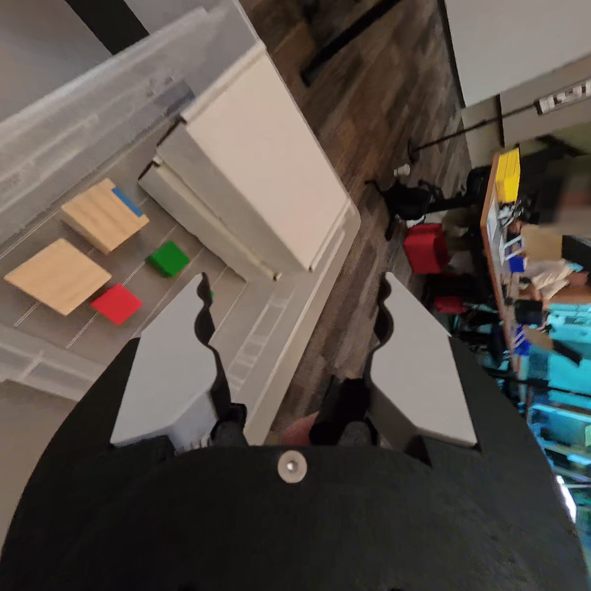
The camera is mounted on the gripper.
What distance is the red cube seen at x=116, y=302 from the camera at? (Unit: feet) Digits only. 0.7
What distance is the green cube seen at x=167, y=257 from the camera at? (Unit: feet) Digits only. 0.7
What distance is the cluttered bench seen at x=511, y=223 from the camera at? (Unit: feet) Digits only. 6.2
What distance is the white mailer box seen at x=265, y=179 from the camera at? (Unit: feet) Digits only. 0.7
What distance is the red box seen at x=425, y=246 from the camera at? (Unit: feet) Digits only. 7.4
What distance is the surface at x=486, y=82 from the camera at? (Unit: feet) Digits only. 10.5
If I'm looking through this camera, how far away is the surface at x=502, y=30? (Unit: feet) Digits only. 9.1
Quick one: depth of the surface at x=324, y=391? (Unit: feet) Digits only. 5.3
